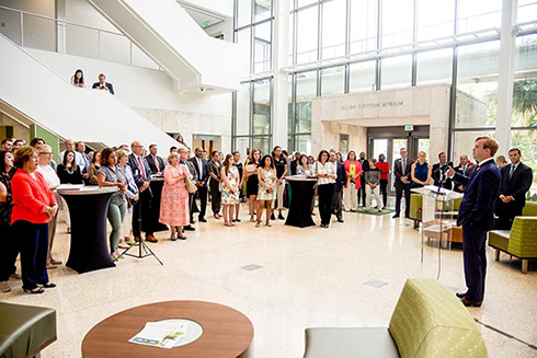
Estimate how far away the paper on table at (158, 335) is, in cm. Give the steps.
Endpoints: (128, 341), (187, 324)
Physical span: about 38.3 cm
Span in pixels = sqrt((187 - 128)^2 + (341 - 324)^2) = 61 px
Focal length: about 380 px
Distance = focal length * physical span / span in pixels = 380 * 38.3 / 61 = 238.6 cm
